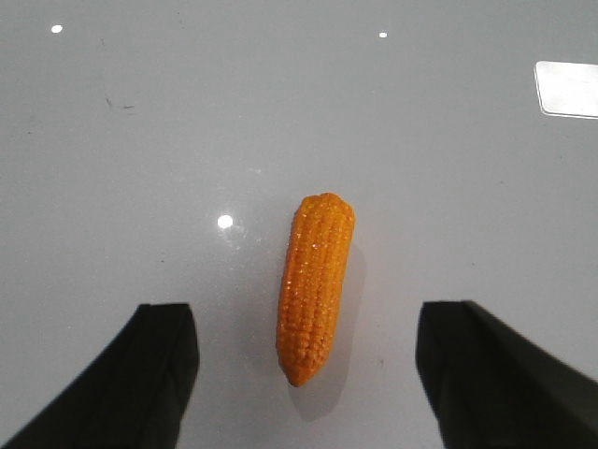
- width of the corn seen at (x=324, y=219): 4 cm
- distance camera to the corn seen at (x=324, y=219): 33 cm
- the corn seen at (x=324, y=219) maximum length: 14 cm
